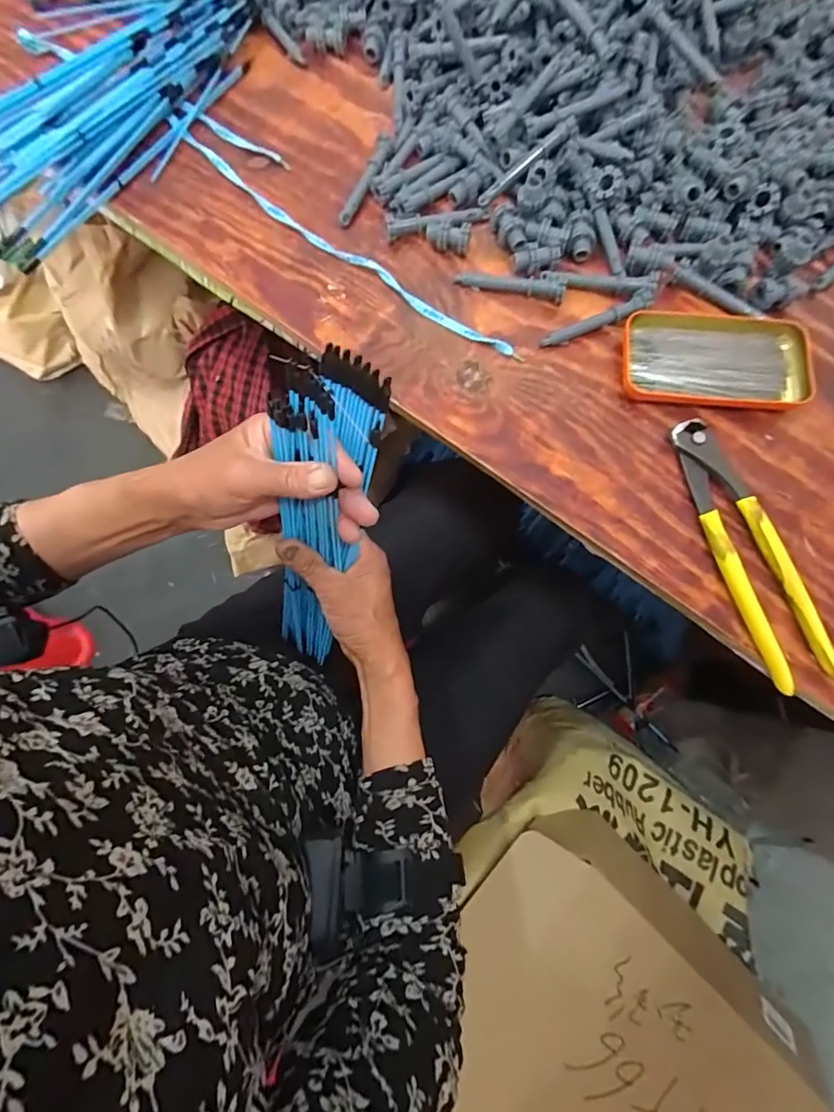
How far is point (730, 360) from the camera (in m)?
0.388
